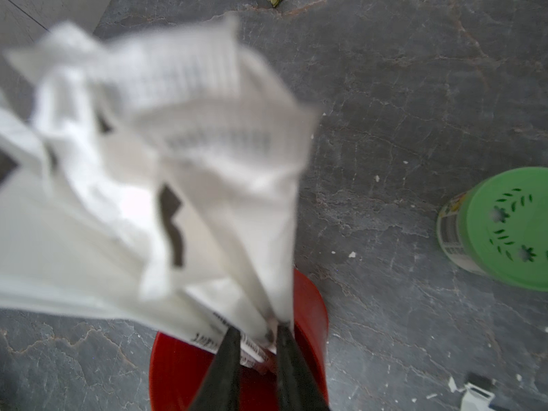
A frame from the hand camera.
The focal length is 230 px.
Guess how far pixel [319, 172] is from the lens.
22.6 cm

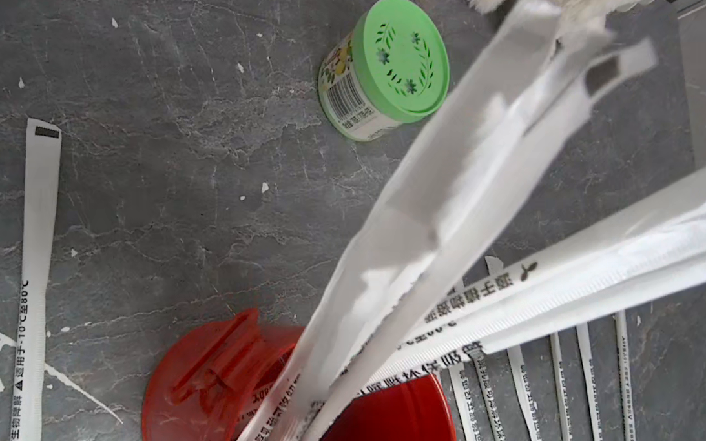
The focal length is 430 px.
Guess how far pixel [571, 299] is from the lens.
12.8 cm

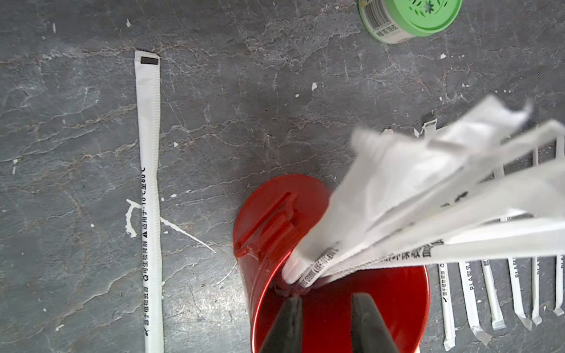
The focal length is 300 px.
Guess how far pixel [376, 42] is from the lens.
24.5 cm

